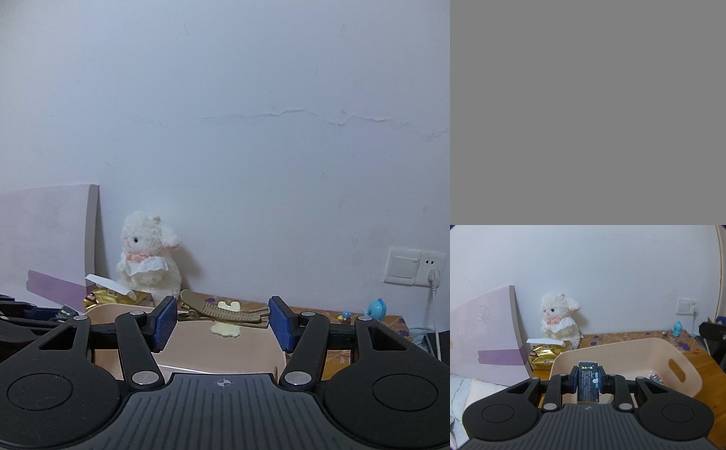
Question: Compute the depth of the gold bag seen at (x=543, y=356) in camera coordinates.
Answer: 41.2 cm

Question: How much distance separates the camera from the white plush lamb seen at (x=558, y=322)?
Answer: 46.5 cm

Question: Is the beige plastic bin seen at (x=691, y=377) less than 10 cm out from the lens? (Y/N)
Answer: N

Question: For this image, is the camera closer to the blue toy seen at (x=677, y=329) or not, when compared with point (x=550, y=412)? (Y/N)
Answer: N

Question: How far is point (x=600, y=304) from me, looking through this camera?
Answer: 55.3 cm

